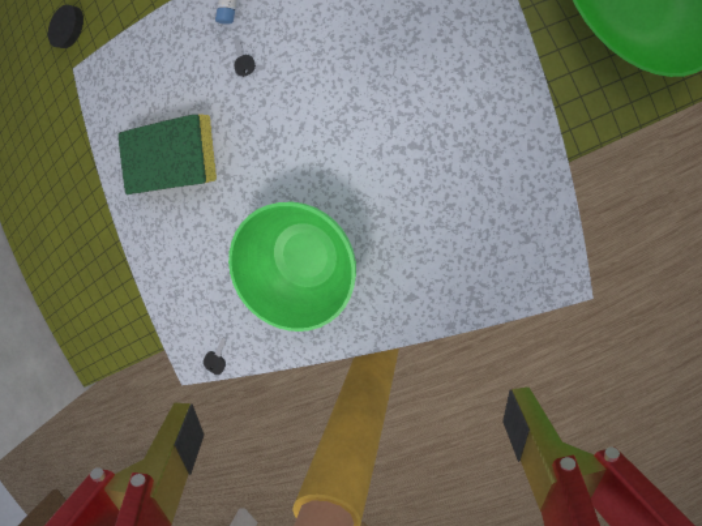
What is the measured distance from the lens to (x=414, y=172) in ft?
1.172

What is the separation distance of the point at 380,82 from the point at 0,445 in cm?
64.3

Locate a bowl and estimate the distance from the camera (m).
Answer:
[292, 266], 0.400 m

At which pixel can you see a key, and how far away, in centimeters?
[243,61], 35.4 centimeters

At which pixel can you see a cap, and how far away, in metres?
(65,26), 0.367 metres

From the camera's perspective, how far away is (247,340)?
0.439 metres

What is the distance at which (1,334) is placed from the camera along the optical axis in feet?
1.533

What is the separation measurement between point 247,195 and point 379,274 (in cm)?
14.7

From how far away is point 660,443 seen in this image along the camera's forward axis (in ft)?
4.355

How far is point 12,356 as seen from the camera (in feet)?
1.545

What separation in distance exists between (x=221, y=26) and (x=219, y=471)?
1971mm

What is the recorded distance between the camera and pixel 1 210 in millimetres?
480

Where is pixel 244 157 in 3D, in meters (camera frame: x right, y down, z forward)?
(-0.101, -0.100, 0.383)

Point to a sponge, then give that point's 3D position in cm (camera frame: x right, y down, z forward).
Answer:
(167, 154), at (-17.6, -10.3, 36.9)

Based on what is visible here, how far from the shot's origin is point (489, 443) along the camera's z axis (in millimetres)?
1467

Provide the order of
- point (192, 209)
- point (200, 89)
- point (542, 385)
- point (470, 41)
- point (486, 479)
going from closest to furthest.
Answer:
point (470, 41) < point (200, 89) < point (192, 209) < point (542, 385) < point (486, 479)

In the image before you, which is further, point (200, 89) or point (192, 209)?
point (192, 209)

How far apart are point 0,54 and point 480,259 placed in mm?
698

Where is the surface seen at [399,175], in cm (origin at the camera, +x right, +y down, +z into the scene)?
(4.2, -7.6, 36.0)

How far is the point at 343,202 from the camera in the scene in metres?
0.377

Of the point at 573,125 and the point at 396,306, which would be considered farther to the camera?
the point at 396,306
